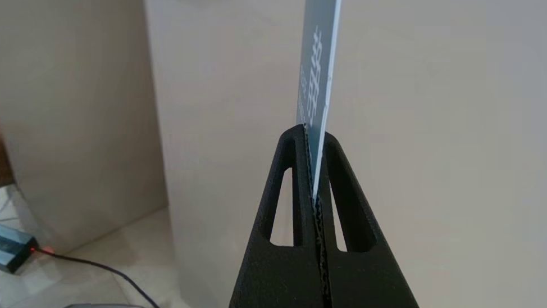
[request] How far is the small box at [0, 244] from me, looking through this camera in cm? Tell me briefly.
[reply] Roughly 95.0 cm from the viewpoint.
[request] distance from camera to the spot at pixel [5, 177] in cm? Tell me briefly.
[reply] Depth: 78.5 cm.
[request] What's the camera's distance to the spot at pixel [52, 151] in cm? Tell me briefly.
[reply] It's about 82.5 cm away.
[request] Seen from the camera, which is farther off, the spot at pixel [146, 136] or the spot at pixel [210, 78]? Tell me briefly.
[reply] Farther: the spot at pixel [146, 136]
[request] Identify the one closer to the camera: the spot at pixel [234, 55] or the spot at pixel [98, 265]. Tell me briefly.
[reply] the spot at pixel [234, 55]
